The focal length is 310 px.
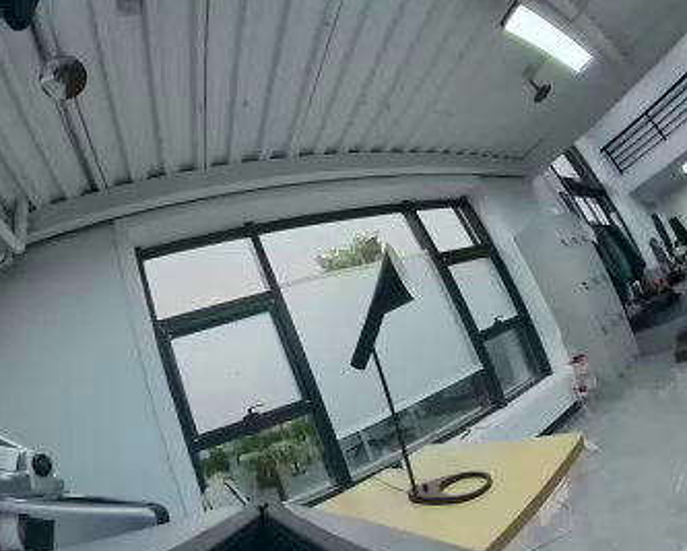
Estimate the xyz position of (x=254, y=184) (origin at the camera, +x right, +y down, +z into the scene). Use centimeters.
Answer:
(-64.8, -71.2, 235.1)

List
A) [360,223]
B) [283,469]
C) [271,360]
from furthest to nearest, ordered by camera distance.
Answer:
1. [360,223]
2. [271,360]
3. [283,469]

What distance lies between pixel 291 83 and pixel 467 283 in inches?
94.70

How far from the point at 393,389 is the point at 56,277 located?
102.92 inches

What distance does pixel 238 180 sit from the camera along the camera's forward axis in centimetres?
224.9

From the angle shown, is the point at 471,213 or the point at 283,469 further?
the point at 471,213

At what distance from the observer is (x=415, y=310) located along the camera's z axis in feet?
9.38

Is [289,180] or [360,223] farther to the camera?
[360,223]

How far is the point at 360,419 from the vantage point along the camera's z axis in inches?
85.77

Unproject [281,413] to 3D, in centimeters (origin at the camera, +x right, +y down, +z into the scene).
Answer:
(-39.5, 93.0, 193.8)

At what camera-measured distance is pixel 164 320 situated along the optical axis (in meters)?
1.90

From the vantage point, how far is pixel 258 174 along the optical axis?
2346 millimetres

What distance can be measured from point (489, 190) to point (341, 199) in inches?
75.59

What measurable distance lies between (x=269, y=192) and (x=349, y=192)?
2.469 ft

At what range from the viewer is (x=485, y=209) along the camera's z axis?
3.65 m

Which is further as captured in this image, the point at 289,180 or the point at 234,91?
the point at 289,180

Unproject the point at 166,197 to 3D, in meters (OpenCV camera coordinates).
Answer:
(-1.199, -0.604, 1.985)

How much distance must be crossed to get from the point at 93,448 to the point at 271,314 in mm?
1521

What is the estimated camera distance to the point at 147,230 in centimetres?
199.6

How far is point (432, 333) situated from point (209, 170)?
228.1 centimetres

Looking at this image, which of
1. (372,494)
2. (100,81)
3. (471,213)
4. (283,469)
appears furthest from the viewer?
(471,213)

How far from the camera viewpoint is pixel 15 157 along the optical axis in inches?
47.57

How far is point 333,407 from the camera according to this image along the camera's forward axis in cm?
214.7
